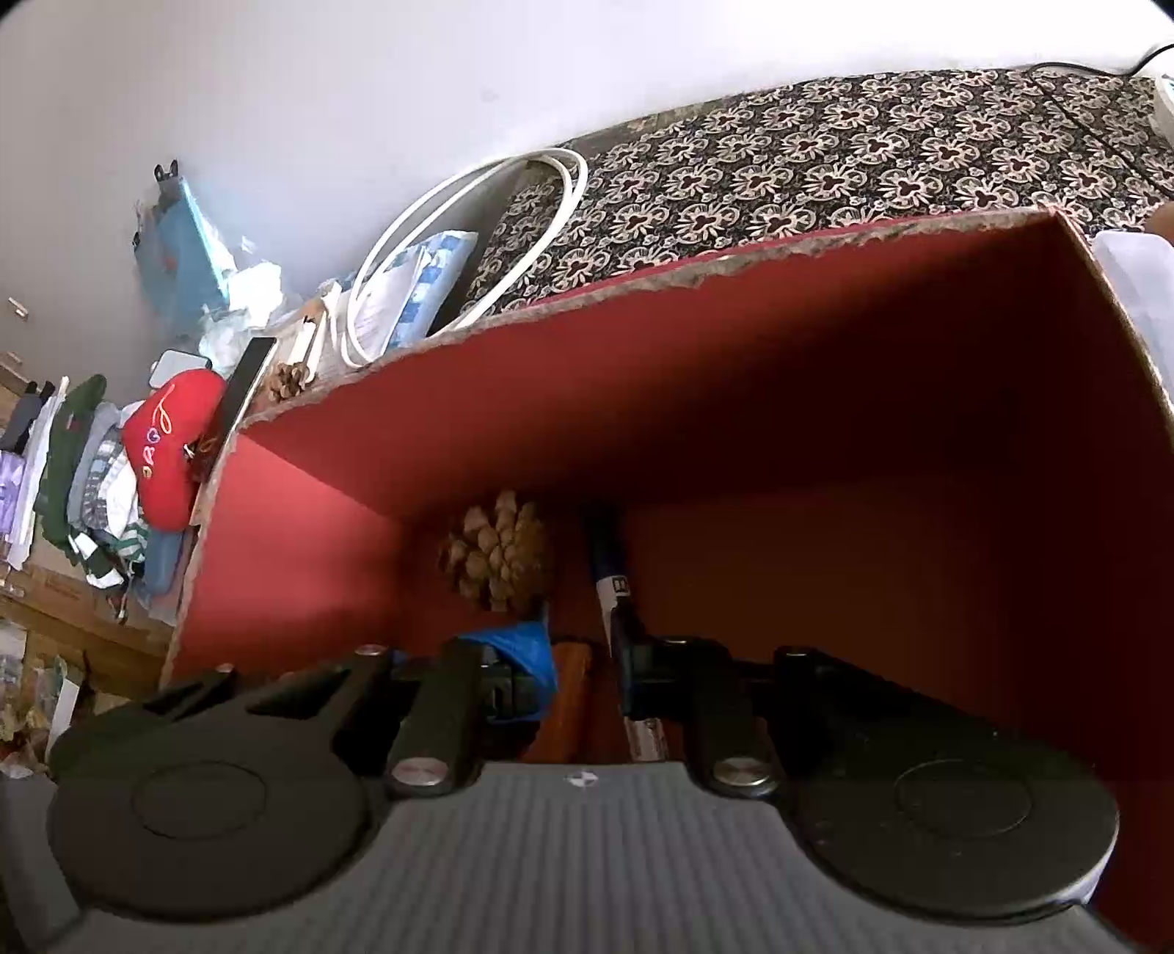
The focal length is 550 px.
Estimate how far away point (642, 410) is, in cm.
16.4
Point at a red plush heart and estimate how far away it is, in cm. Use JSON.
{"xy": [173, 456], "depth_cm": 47.5}
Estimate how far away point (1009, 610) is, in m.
0.142
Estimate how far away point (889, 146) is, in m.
0.262
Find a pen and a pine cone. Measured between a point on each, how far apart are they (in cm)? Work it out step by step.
Pen: pixel (610, 573), depth ≈ 21.6 cm
Pine cone: pixel (500, 562), depth ≈ 20.4 cm
Offset across the image ≈ 4.3 cm
Depth offset = 21.6 - 20.4 = 1.2 cm
Distance = √(offset across the image² + depth offset²) = √(4.3² + 1.2²) = 4.5 cm
